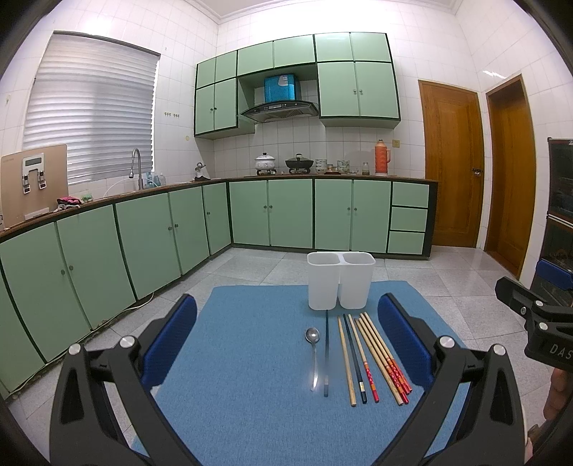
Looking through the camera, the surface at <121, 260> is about 1.13 metres away.
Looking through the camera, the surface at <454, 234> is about 2.22 metres away.
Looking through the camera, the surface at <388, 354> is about 0.34 metres away.
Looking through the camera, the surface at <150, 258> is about 1.36 metres away.
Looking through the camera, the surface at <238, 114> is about 2.19 metres away.
